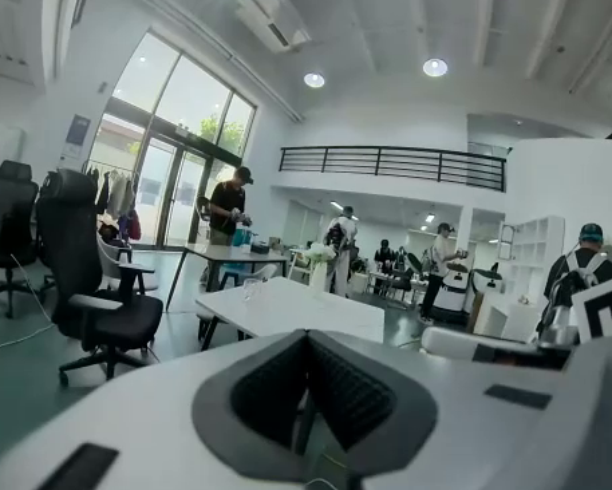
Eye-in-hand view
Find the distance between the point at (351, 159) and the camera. approx. 477.4 cm
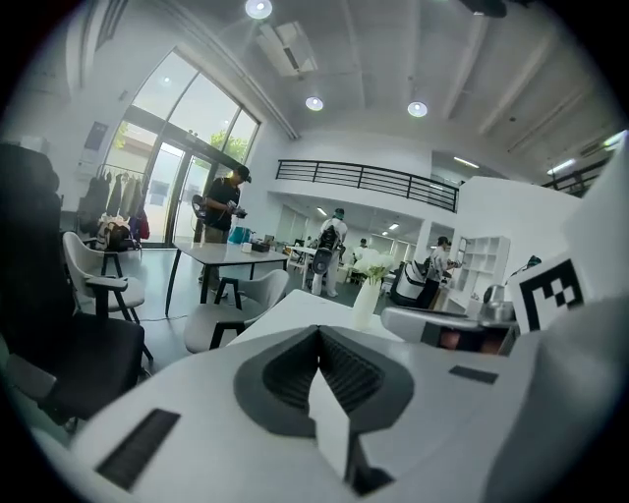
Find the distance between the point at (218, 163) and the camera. approx. 314.0 cm
